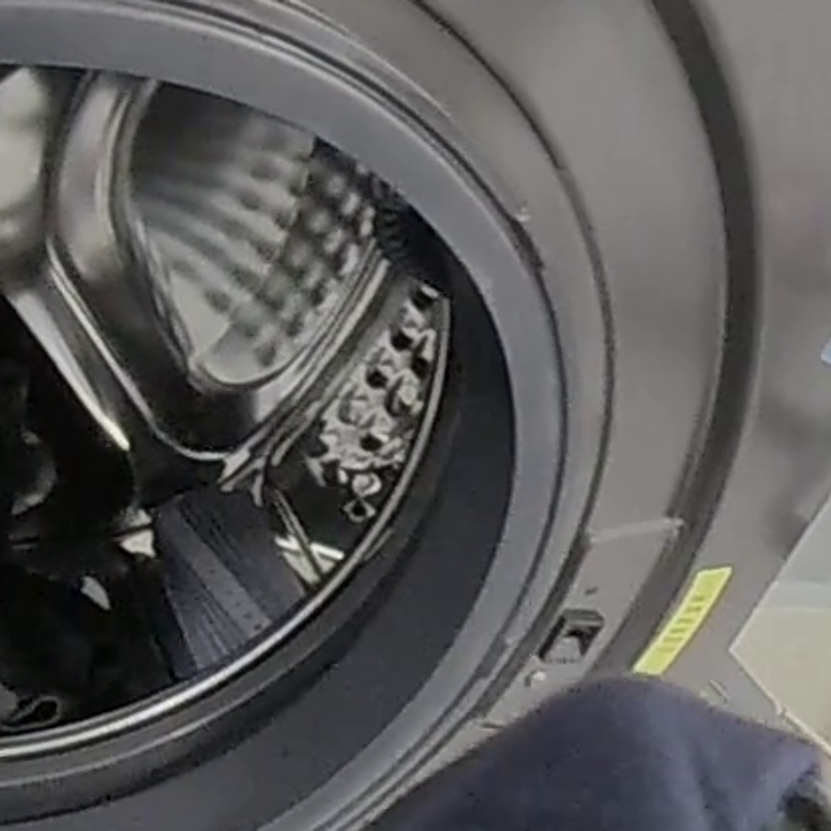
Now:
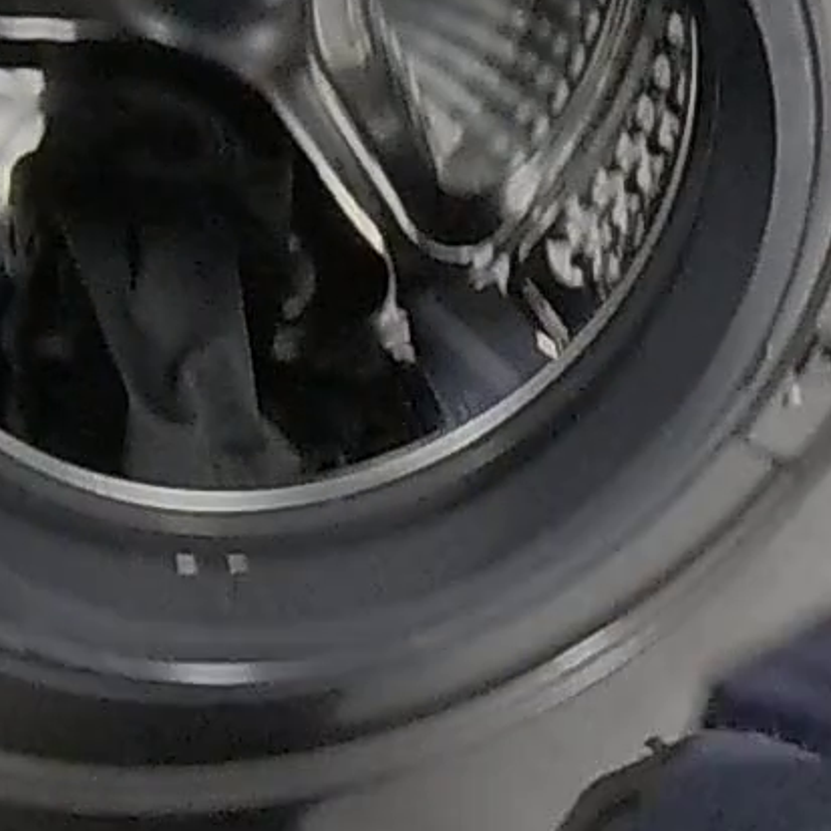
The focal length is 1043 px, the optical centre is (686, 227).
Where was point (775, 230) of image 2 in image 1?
[516, 526]
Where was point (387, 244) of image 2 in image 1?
[133, 444]
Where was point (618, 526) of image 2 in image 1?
[344, 810]
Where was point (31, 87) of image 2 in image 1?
out of view
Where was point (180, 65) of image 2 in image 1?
out of view
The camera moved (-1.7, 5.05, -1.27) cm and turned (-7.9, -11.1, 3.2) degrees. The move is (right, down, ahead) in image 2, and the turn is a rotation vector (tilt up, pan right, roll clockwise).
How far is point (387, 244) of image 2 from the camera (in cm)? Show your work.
In image 1: (133, 444)
Lens distortion: too large to triangulate
Depth by eye ~ 61.8 cm
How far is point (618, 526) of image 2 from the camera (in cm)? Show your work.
In image 1: (344, 810)
Lens distortion: too large to triangulate
Depth by eye ~ 38.7 cm
